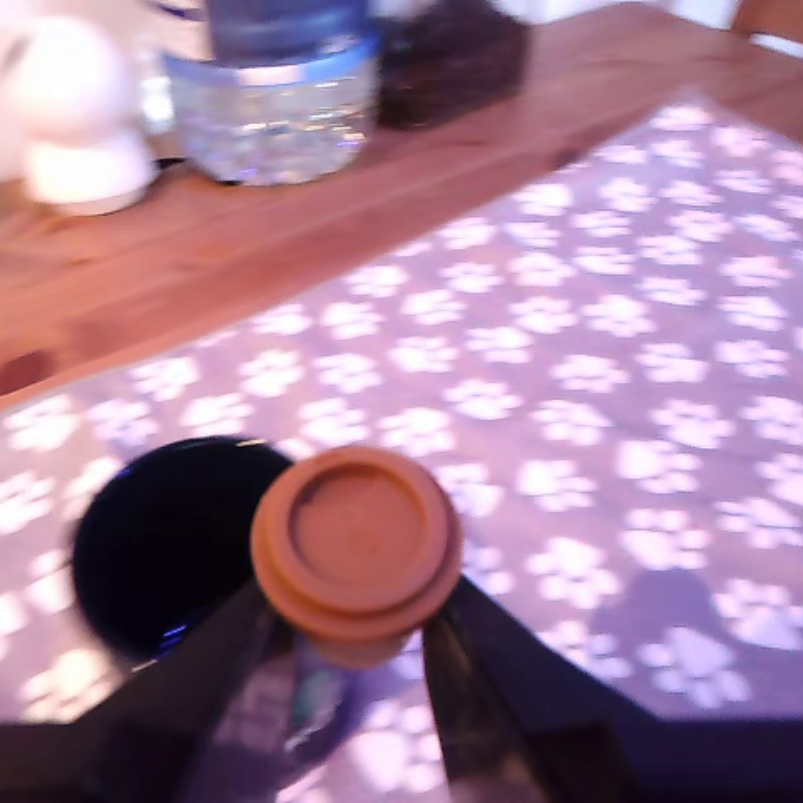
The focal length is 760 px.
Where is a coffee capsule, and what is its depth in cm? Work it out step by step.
Pixel: (358, 544)
Edges: (356, 445), (356, 643)
Size in the image = 643 - 445 = 198 px
True size ≈ 2.7 cm
Depth = focal length · true size / size in the image = 760 · 2.7 / 198 = 10.4 cm
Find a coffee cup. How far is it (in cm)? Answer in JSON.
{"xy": [171, 544], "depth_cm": 26.7}
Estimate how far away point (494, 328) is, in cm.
42.5
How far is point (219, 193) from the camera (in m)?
0.549
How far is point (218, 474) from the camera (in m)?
0.255
